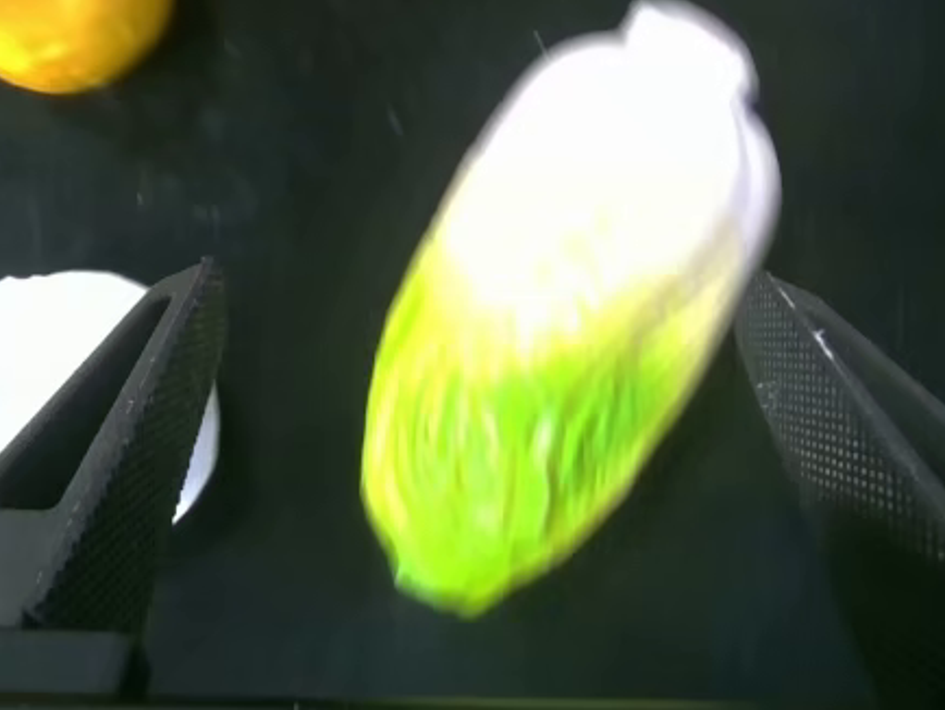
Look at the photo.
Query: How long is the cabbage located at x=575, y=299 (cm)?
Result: roughly 17.3 centimetres
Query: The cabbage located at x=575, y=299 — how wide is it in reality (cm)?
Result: roughly 8.6 centimetres
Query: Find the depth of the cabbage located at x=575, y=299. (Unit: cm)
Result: roughly 17.7 centimetres
